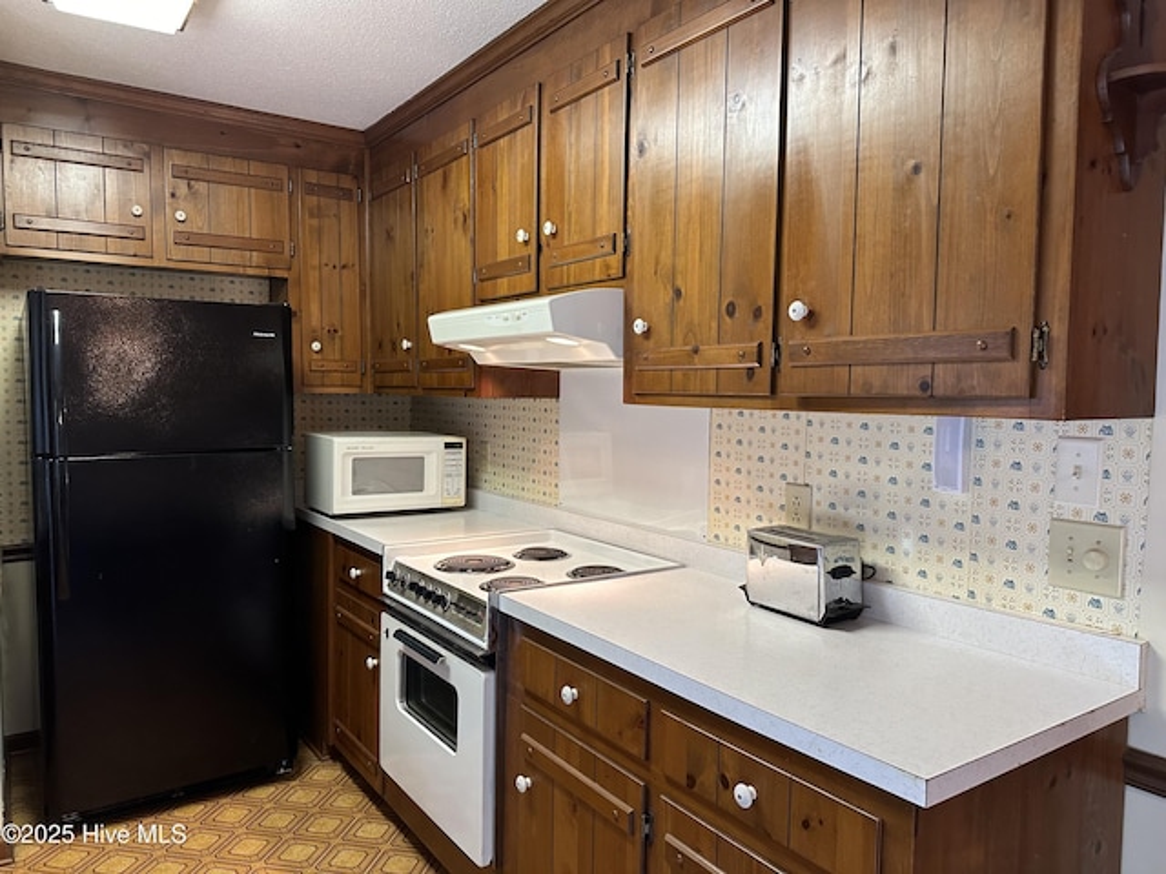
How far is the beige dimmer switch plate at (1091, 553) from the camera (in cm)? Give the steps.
Edges: (1086, 521), (1086, 594)
Real size ≈ 12.9 cm
Size in the image = 594 − 521 = 73 px
Focal length ≈ 830 px
Depth = focal length × real size ÷ size in the image = 830 × 12.9 ÷ 73 = 146.7 cm
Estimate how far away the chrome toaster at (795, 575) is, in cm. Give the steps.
Edges: (745, 576), (864, 577)
Real size ≈ 25.7 cm
Size in the image = √((864 − 745)² + (577 − 576)²) = 119 px
Depth = focal length × real size ÷ size in the image = 830 × 25.7 ÷ 119 = 179.3 cm
